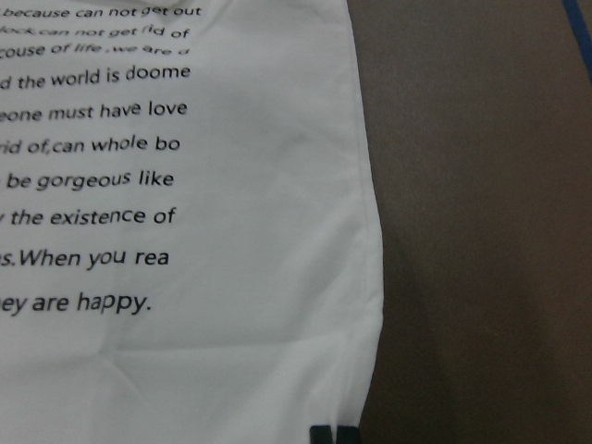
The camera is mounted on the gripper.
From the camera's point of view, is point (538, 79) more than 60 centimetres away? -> No
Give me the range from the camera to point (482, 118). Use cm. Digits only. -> 24.7
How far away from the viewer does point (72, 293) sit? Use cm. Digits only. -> 20.4
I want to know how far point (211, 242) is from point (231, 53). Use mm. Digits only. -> 128
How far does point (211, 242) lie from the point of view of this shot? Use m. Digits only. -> 0.214
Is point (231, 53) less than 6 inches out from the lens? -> No
